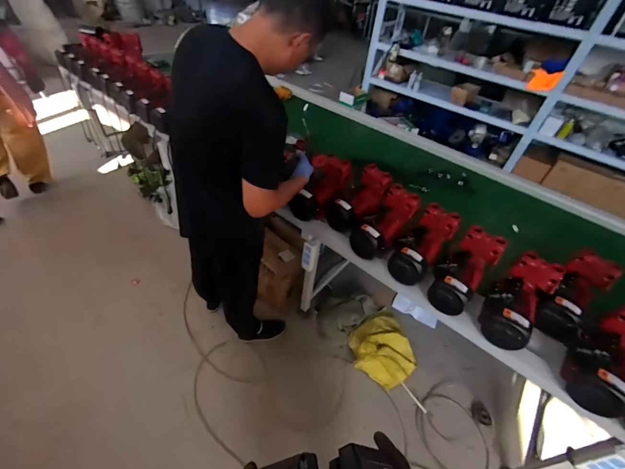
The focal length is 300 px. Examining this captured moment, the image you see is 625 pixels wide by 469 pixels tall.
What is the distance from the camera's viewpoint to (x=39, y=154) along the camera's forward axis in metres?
2.03

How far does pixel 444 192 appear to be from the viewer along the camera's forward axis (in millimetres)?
1669

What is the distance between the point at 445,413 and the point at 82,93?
2892 millimetres

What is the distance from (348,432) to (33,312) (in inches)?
72.48

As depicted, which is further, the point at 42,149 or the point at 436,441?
the point at 42,149

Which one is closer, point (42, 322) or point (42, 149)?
point (42, 322)

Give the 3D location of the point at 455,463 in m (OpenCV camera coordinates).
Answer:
(0.589, 0.944, 1.238)

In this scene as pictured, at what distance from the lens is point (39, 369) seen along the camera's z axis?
1432 mm

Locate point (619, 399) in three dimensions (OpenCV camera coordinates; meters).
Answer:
(0.700, 0.376, 0.682)

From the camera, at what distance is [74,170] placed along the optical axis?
224.6 cm

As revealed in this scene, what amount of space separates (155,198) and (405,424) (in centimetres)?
203.6

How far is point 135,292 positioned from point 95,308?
0.22m

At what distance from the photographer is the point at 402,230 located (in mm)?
1063

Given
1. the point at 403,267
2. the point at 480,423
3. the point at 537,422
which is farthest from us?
the point at 480,423

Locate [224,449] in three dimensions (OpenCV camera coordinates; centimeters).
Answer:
(-36.3, 87.9, 122.8)

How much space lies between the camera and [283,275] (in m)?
1.60

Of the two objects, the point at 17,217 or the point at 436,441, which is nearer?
the point at 436,441

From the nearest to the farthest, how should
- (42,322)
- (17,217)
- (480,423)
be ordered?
1. (480,423)
2. (42,322)
3. (17,217)

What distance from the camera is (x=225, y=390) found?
1.37 metres

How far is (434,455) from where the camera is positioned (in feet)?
4.14

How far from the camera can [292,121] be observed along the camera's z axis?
197.6cm

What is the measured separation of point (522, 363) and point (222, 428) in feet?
3.80

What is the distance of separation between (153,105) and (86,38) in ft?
2.98
